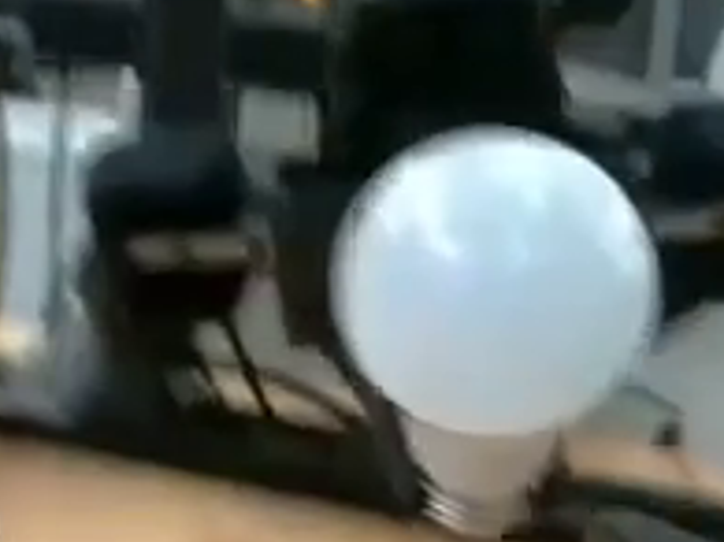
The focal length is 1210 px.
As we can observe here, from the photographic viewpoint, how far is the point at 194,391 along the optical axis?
2.181ft

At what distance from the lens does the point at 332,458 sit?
2.051ft

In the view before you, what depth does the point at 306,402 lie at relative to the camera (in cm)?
66.0

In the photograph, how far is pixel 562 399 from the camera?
21.6 cm

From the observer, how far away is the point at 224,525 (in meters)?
0.570

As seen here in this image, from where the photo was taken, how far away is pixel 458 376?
0.214m

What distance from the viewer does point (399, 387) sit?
0.219 metres

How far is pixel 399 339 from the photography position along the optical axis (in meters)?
0.216

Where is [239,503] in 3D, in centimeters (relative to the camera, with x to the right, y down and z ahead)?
(-6.3, 11.7, 59.9)

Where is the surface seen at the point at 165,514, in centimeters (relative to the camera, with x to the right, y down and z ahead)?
(-9.6, 11.8, 57.0)

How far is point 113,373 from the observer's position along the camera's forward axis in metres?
0.642

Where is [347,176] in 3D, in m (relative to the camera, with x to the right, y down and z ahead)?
(-0.005, -0.023, 0.303)
